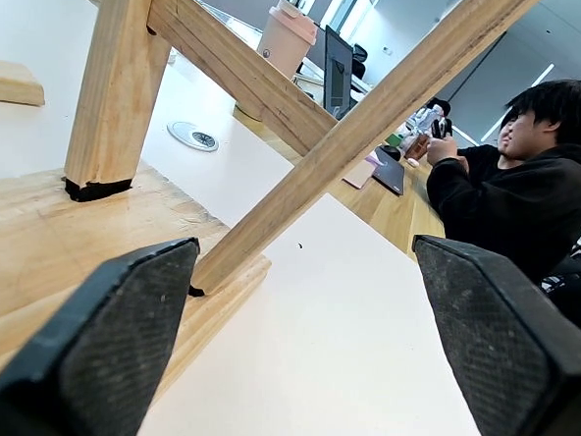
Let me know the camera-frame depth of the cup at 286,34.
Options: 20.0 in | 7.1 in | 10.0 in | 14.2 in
20.0 in

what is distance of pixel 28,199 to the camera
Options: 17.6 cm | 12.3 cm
17.6 cm

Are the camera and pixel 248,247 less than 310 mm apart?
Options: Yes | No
Yes

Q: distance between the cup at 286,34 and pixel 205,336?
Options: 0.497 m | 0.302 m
0.497 m

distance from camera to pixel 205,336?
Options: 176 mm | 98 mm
176 mm

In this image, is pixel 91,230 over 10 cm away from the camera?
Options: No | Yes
Yes

